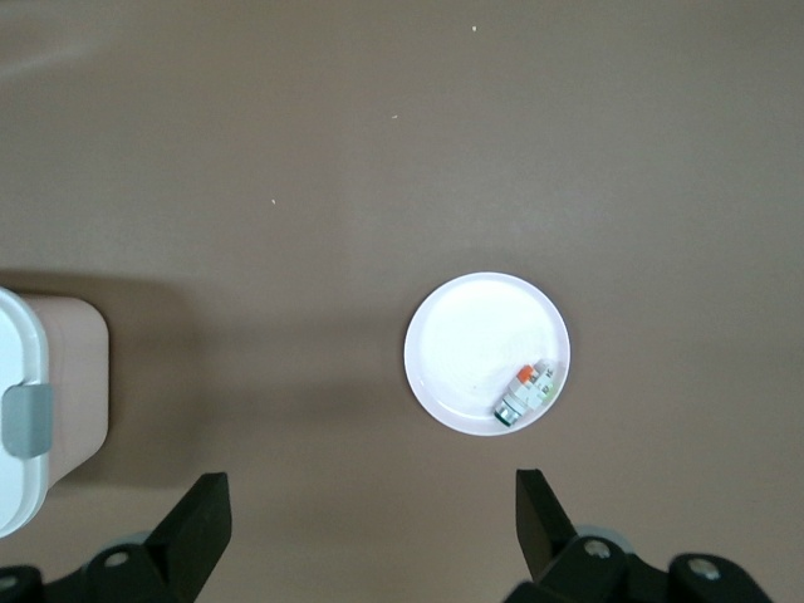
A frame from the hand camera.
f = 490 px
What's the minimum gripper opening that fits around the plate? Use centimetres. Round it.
18 centimeters
